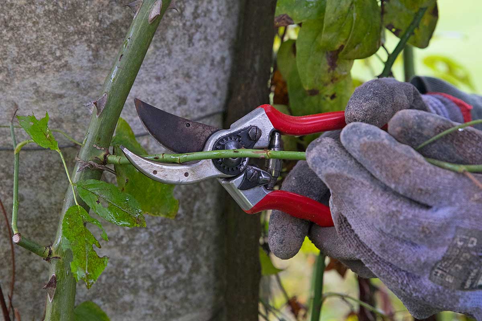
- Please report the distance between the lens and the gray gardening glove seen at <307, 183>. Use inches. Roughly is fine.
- About 21 in from the camera.
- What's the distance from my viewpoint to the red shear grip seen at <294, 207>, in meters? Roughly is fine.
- Approximately 0.48 m.
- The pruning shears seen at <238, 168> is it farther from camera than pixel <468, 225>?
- Yes
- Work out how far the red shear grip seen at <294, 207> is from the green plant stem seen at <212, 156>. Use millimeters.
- About 89 mm apart.
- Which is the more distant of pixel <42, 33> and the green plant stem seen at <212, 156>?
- Pixel <42, 33> lies farther out.
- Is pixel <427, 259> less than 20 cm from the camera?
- No
